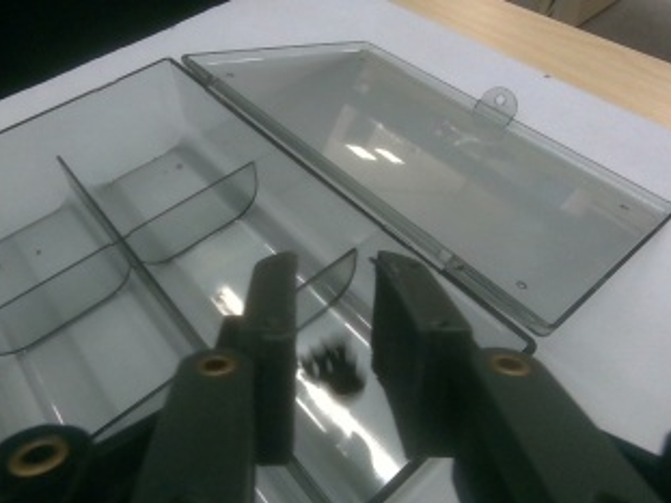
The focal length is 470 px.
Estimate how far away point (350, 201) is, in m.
0.151
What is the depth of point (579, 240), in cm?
19.0
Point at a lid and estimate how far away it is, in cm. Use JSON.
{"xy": [529, 221], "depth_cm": 19.7}
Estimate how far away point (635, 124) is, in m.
0.231
